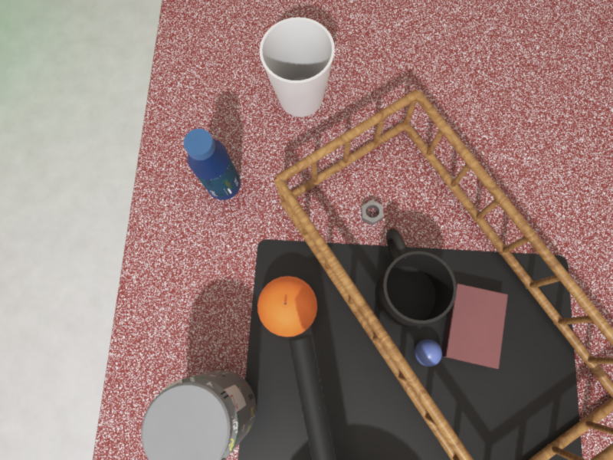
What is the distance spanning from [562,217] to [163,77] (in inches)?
21.87

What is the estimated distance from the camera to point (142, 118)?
1.551 m

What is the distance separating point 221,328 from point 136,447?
161 millimetres

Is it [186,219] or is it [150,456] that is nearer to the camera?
[150,456]

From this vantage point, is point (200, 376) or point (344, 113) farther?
point (344, 113)

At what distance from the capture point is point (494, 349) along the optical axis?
51.0 cm

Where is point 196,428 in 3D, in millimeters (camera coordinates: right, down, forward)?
(-94, 169, 391)

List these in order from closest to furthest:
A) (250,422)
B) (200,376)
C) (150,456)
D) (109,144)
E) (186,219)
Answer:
1. (150,456)
2. (200,376)
3. (250,422)
4. (186,219)
5. (109,144)

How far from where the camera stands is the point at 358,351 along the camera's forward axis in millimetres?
538

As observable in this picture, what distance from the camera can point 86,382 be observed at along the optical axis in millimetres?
1348

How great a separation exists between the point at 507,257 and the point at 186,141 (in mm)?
391

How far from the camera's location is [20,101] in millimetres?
1584

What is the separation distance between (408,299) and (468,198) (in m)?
0.146

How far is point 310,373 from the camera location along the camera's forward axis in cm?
42.0

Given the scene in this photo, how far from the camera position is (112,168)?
4.957 feet

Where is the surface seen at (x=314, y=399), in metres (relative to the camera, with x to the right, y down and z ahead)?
(0.007, 0.154, 0.418)

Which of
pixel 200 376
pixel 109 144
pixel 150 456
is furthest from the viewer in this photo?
pixel 109 144

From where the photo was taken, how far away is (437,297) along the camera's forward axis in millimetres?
534

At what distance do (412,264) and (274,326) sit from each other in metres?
0.178

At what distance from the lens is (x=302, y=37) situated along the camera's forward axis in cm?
55.6

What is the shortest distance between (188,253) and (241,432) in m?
0.230

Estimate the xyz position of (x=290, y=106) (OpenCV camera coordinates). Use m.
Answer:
(-0.021, -0.157, 0.586)

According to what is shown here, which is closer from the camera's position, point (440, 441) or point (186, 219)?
point (440, 441)
